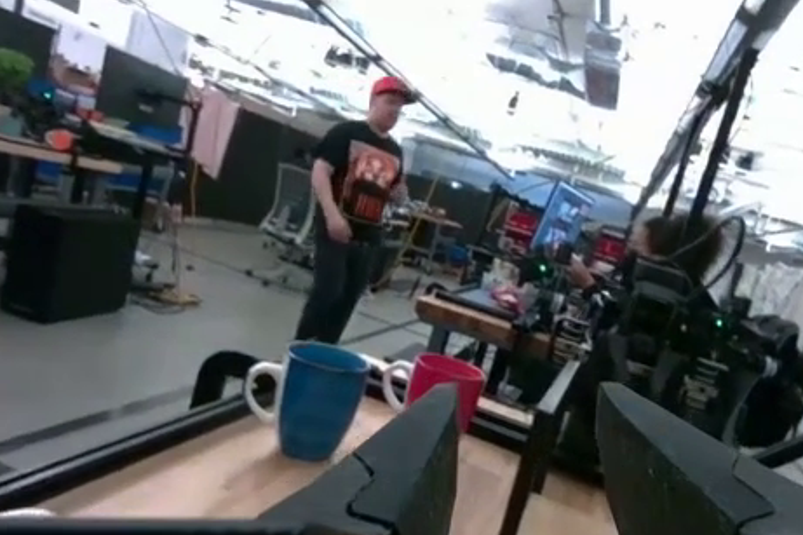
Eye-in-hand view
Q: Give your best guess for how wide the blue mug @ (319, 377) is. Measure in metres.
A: 0.113 m
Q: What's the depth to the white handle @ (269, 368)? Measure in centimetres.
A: 56.2 cm
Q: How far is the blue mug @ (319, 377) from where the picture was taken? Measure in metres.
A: 0.541 m
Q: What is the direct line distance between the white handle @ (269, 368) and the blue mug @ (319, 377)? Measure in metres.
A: 0.061 m
